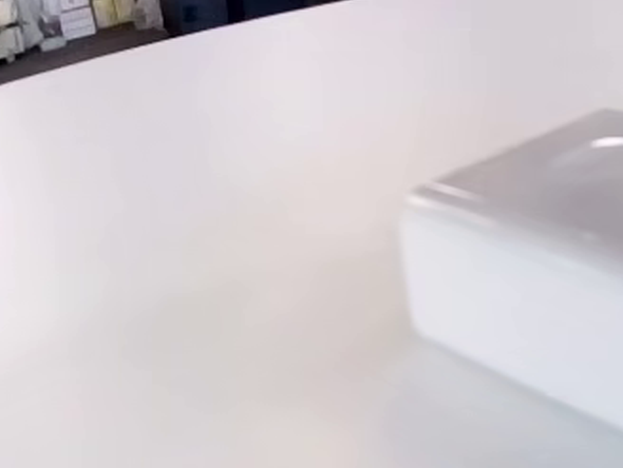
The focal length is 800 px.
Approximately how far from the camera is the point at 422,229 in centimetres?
12.2

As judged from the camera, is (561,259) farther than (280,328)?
No

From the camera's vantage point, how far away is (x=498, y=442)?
11.0cm

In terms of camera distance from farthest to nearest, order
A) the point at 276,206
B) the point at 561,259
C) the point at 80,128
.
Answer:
the point at 80,128
the point at 276,206
the point at 561,259

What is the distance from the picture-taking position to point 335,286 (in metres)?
0.166

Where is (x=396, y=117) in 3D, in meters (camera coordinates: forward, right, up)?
(0.272, 0.029, 0.040)

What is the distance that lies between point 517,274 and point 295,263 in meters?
0.079

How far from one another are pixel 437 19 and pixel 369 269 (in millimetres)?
309

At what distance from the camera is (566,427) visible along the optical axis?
10.9cm

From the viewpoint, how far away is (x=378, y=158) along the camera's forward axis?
0.772ft

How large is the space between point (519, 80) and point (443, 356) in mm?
185

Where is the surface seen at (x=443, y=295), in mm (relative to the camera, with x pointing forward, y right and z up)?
(125, 21, -10)

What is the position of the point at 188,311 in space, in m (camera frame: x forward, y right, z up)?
(0.167, -0.026, -0.017)

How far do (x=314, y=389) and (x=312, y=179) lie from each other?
0.345ft

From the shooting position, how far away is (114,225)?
0.225 metres

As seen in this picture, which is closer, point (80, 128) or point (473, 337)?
point (473, 337)

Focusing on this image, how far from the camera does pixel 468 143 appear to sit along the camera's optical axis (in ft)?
0.765

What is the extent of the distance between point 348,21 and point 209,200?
29.1 cm

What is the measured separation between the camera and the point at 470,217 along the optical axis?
0.113 meters

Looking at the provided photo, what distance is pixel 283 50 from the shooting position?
427mm

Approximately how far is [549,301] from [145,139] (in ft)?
0.739

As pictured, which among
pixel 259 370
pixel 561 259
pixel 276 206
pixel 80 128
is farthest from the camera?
pixel 80 128

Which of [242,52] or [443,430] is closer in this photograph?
[443,430]
